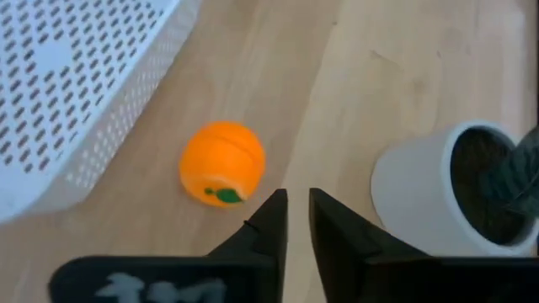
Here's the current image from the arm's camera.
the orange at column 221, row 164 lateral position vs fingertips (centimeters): 4 to the left
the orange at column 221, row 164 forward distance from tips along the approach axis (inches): 2
